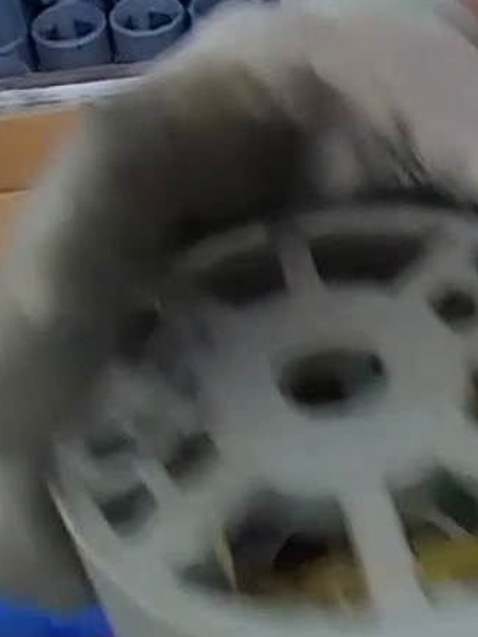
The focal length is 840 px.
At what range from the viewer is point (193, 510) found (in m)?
0.105

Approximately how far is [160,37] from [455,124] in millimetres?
757

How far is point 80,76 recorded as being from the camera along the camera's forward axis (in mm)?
530

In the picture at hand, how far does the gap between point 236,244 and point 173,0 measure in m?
0.815

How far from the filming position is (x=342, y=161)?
14.6 cm

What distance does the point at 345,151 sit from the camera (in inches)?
5.73

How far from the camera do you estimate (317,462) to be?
106mm

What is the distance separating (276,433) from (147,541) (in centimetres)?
2.2

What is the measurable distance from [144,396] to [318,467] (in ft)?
0.102

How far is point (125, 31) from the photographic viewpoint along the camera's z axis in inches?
33.80

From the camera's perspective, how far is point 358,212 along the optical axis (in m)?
0.146

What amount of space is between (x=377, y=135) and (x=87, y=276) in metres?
0.064

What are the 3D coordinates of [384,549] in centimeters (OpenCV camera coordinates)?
(1.6, 2.6, 9.6)

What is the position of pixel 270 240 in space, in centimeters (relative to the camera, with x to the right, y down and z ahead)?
(0.6, -1.4, 14.6)

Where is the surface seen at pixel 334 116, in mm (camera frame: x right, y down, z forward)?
(16, -34, 142)

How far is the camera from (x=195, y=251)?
143 millimetres

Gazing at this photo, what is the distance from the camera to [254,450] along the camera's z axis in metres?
0.108
